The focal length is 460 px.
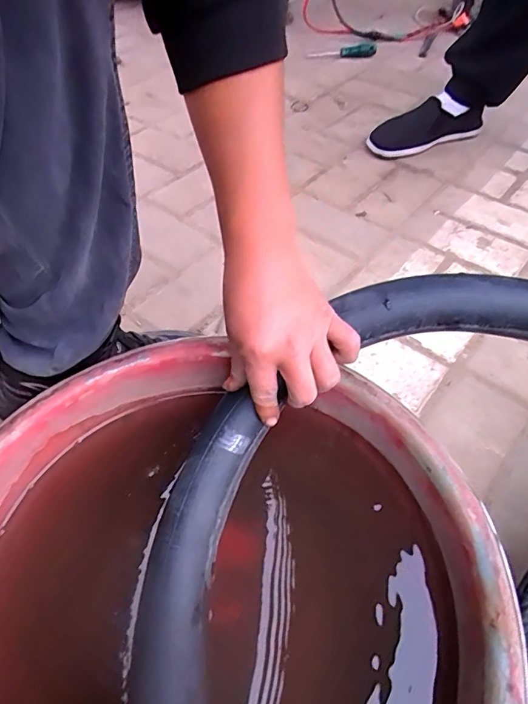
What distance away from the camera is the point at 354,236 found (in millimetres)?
727

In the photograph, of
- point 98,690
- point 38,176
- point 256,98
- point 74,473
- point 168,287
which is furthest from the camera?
point 168,287

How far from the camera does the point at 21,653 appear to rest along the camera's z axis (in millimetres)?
348

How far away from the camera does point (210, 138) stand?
0.318 metres

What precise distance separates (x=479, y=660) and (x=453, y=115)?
832 millimetres

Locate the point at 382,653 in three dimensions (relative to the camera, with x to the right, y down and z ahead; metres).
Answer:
(0.102, 0.258, 0.390)

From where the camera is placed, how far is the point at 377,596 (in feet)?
1.329

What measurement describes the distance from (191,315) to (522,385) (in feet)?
1.421

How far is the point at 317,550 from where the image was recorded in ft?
1.443

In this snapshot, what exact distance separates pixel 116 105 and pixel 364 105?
0.832 m

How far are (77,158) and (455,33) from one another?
1.125 metres

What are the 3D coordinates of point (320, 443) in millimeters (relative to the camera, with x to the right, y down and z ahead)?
(54, 88, 440)

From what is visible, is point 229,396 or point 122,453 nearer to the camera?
point 229,396

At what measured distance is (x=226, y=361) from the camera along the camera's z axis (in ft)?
1.419

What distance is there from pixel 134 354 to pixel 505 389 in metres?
0.434

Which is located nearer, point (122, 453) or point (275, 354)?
point (275, 354)

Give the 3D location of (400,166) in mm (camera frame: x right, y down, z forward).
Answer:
(247, -336, 825)

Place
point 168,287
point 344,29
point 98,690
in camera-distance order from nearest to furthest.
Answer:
1. point 98,690
2. point 168,287
3. point 344,29

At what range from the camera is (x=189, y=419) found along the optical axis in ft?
1.464

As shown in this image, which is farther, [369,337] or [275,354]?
[369,337]

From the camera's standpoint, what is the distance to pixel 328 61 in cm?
108.1

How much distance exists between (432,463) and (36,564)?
33.9cm

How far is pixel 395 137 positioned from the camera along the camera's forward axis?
2.672 feet
